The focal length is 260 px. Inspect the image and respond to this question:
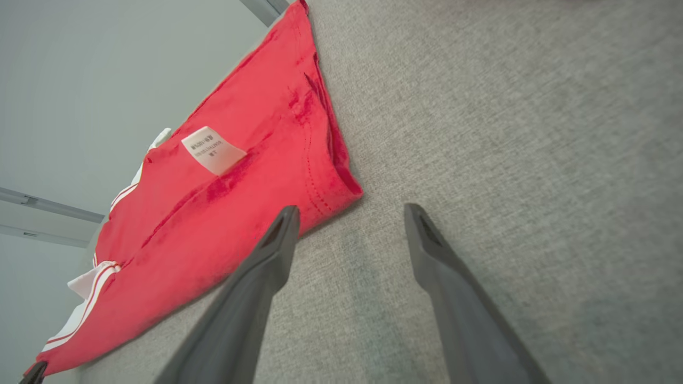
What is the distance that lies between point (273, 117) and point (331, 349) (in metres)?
0.140

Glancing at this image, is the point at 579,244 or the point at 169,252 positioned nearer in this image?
the point at 579,244

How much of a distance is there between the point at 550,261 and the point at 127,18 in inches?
29.27

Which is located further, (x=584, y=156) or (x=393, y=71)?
(x=393, y=71)

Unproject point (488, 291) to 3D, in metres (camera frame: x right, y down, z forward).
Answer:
(0.047, 0.033, 0.083)

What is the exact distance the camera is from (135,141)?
2.374 ft

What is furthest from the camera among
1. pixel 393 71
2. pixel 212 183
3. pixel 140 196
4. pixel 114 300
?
pixel 140 196

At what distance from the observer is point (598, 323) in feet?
0.221

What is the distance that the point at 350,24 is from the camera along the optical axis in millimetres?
176

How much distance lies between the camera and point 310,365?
4.35 inches

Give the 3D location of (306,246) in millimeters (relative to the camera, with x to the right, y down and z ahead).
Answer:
(-17, 28, 130)

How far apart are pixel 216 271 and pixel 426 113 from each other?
0.145 metres

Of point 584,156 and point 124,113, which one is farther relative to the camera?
point 124,113

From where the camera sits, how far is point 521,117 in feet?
0.305

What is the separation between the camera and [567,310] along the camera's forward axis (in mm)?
72

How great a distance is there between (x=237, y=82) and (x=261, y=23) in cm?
41.3

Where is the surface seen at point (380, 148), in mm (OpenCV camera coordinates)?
(18, -20, 123)

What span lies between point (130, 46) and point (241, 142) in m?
0.581

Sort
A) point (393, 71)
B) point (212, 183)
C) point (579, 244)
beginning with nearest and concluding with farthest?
1. point (579, 244)
2. point (393, 71)
3. point (212, 183)

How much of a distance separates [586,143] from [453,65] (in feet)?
0.200

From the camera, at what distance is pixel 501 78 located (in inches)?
3.99

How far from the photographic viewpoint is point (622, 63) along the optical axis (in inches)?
3.14

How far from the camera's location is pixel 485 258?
8.7 centimetres
